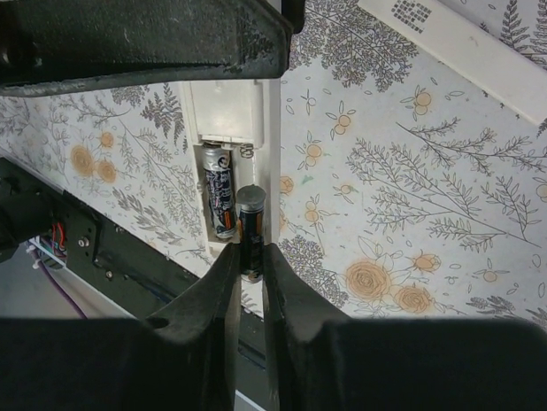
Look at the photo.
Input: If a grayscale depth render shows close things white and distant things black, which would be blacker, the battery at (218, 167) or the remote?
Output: the remote
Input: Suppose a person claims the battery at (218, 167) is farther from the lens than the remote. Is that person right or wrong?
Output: wrong
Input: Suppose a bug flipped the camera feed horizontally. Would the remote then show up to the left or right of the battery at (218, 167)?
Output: left
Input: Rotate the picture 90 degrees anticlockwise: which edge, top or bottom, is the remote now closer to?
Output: top
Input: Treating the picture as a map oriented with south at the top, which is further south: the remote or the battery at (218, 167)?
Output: the remote
